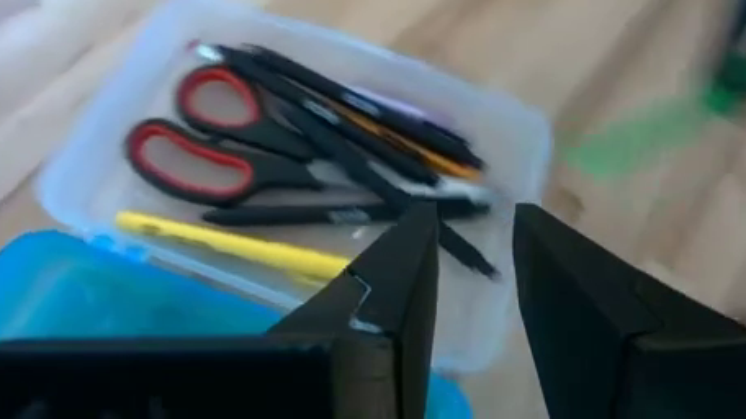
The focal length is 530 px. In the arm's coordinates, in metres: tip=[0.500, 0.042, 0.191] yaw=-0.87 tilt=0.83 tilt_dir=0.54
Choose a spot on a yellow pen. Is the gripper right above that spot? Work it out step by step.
Yellow pen: at (228, 241)
Spot straight below the gripper: (392, 328)
Offset right in the image ≈ -0.081 m
Offset up in the image ≈ 0.036 m
Image right, in the arm's axes = (cos(yaw), sin(yaw)) = (cos(-0.87), sin(-0.87)) = (0.645, -0.764)
Image up, in the arm's axes = (-sin(yaw), cos(yaw)) = (0.764, 0.645)
Move = offset right × image right + offset up × image up = -0.081 × (0.645, -0.764) + 0.036 × (0.764, 0.645) = (-0.025, 0.085) m
New position = tip + move = (0.500, 0.042) + (-0.025, 0.085) = (0.475, 0.127) m
Length of the move = √((-0.025)² + 0.085²) = 0.089 m
Lined up (within 0.02 m)? 0.089 ≥ 0.02, so no
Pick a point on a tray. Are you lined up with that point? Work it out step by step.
Tray: at (514, 136)
Spot straight below the gripper: (392, 328)
Offset right in the image ≈ 0.066 m
Offset up in the image ≈ 0.105 m
Image right, in the arm's axes = (cos(yaw), sin(yaw)) = (cos(-0.87), sin(-0.87)) = (0.645, -0.764)
Image up, in the arm's axes = (-sin(yaw), cos(yaw)) = (0.764, 0.645)
Move = offset right × image right + offset up × image up = 0.066 × (0.645, -0.764) + 0.105 × (0.764, 0.645) = (0.123, 0.017) m
New position = tip + move = (0.500, 0.042) + (0.123, 0.017) = (0.623, 0.059) m
Length of the move = √(0.123² + 0.017²) = 0.124 m
Lined up (within 0.02 m)? 0.124 ≥ 0.02, so no
